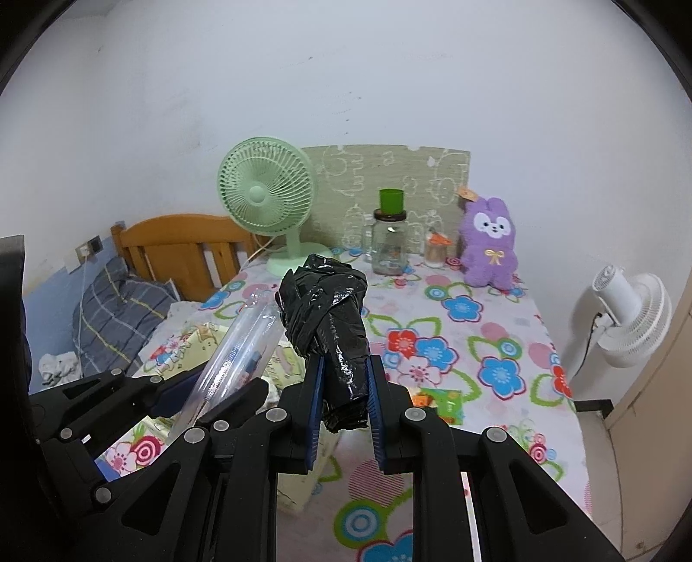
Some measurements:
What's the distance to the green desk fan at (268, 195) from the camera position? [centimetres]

approx. 47.1 cm

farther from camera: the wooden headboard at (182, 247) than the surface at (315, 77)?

yes

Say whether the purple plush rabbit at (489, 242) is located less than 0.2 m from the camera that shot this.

no

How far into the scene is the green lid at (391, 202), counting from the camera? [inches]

approx. 20.4 in

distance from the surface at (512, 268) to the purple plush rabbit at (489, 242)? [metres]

approx. 0.082 m

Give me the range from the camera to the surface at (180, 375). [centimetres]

approx. 12.0 cm

